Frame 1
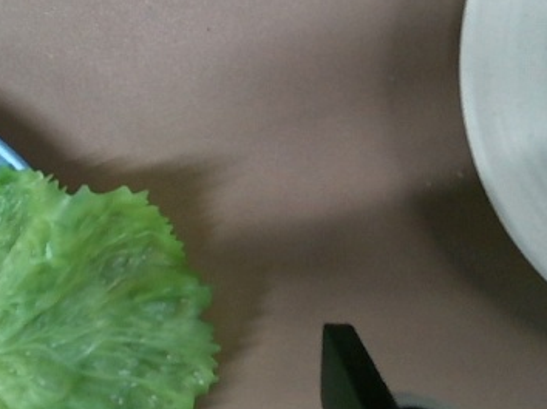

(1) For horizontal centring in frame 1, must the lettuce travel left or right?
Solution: right
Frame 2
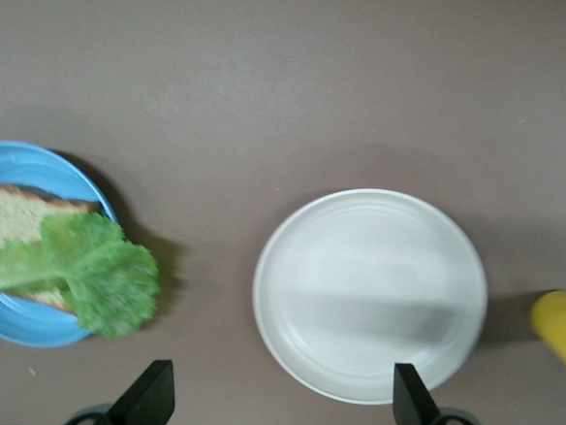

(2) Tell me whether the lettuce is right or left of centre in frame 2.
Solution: left
